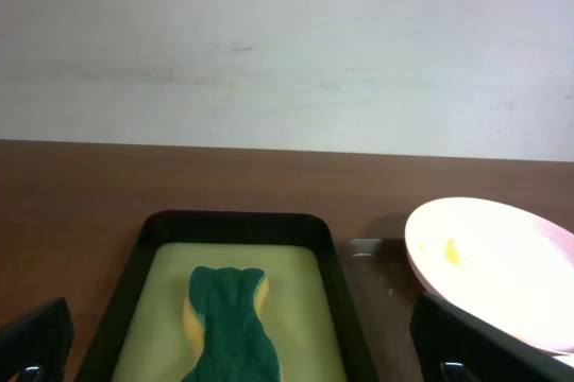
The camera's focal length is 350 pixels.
Operator: You're looking through the wrist camera. How would you move to aim straight at the sponge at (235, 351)?
Robot: Left by 0.005 m / down by 0.133 m.
Operator: how far the plate at (496, 260) from gripper fingers
Robot: 0.383 m.
Operator: What forward distance along the gripper's axis separates the fingertips from the sponge?
Robot: 0.095 m.
